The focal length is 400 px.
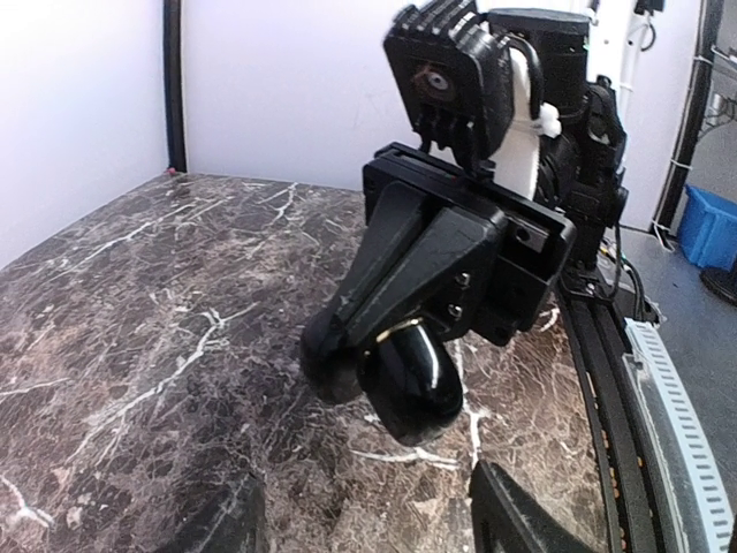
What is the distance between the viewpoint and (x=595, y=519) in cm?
19.4

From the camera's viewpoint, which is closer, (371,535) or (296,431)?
(371,535)

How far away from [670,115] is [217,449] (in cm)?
82.4

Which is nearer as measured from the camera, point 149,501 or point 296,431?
point 149,501

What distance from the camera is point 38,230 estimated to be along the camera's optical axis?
47.5 cm

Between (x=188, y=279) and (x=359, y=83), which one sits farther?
(x=359, y=83)

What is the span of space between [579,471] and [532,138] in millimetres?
230

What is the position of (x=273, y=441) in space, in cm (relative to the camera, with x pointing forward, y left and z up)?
(24.7, 5.8, -11.0)

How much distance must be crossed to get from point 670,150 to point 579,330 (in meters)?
0.485

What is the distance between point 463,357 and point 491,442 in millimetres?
90

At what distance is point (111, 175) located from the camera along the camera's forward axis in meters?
0.616

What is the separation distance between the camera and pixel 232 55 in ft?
2.183

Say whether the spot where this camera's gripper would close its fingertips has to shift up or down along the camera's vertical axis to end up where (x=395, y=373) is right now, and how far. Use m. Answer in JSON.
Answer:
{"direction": "up", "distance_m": 0.027}

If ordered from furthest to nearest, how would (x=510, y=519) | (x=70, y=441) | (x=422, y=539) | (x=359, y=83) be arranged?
(x=359, y=83), (x=70, y=441), (x=422, y=539), (x=510, y=519)

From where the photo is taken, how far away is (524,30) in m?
0.152

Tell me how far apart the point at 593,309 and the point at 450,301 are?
339mm

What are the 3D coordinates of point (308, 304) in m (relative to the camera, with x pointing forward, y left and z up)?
(0.383, 0.050, -0.025)

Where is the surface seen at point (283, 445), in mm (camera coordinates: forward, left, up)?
(245, 50, -111)

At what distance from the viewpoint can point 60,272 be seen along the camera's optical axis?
1.298 feet

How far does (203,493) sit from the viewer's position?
0.205m

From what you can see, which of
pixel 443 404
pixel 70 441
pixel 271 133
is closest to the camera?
pixel 443 404

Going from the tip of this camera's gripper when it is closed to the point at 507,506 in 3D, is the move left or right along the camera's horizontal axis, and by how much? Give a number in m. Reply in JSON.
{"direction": "right", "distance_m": 0.028}

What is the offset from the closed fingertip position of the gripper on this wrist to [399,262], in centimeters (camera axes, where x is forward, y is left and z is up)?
(4.9, -1.2, 6.0)

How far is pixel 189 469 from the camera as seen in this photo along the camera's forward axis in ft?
0.717

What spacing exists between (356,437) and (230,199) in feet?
1.548

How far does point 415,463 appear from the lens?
0.784 ft

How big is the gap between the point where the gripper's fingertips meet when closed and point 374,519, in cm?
14.2
